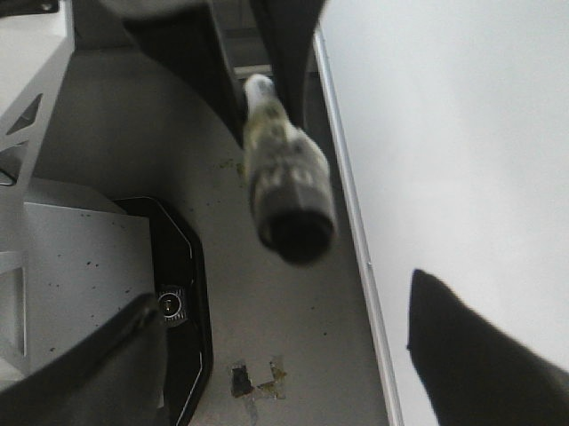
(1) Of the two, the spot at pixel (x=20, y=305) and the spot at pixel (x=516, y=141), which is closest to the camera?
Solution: spot at pixel (x=516, y=141)
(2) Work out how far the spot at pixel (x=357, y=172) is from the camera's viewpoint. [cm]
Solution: 47
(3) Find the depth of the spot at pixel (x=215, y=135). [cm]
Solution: 122
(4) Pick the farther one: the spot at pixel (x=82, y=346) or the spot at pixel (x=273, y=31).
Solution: spot at pixel (x=273, y=31)
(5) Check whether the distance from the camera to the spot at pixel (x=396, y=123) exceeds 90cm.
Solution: nope
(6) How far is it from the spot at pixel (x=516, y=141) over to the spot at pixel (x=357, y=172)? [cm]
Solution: 17
